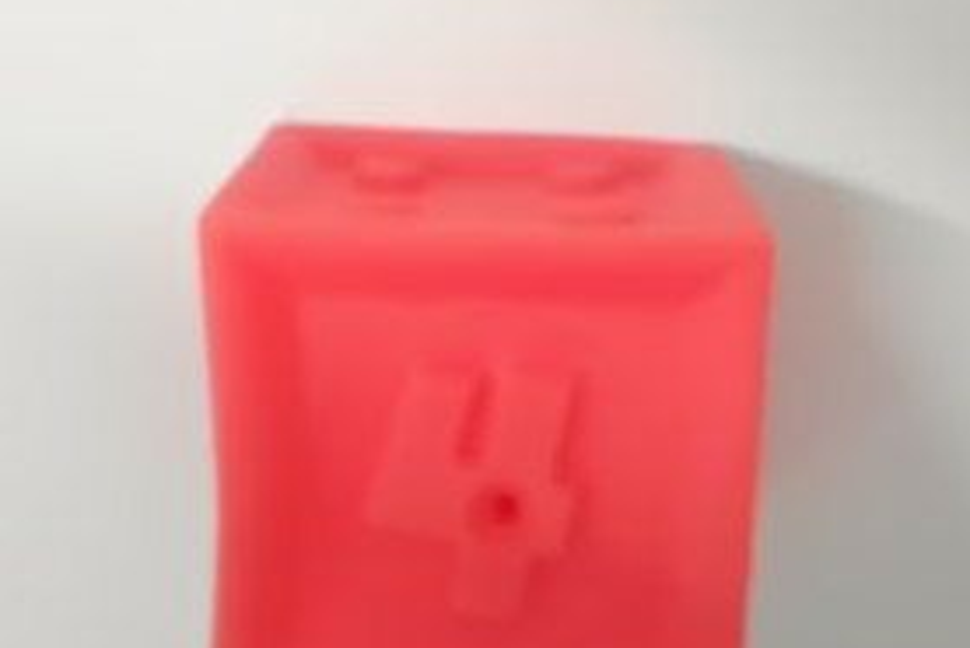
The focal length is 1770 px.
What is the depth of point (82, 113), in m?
0.212
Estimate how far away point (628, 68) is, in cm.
21.0
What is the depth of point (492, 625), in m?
0.177
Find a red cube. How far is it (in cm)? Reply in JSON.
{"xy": [488, 341], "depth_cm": 17.0}
